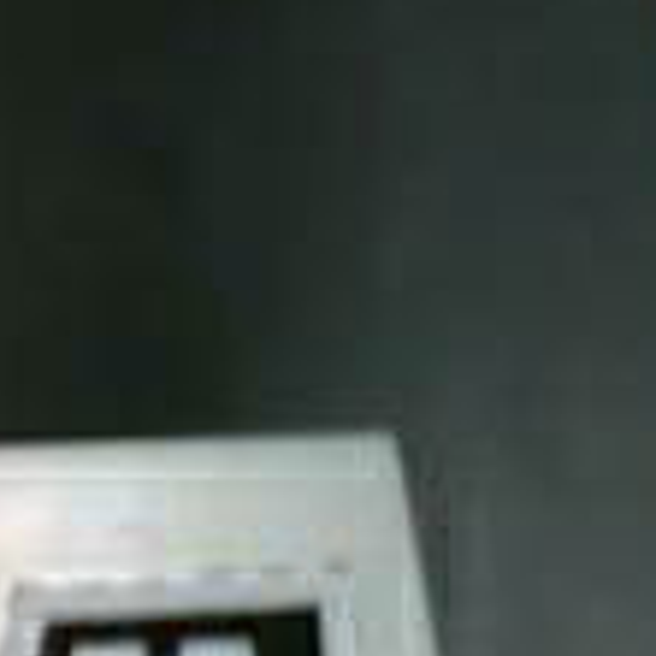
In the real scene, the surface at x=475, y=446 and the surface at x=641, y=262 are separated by 0.028 metres, point to point.
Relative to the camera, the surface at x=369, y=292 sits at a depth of 0.139 metres.
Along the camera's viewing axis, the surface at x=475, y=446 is 0.145 metres out.
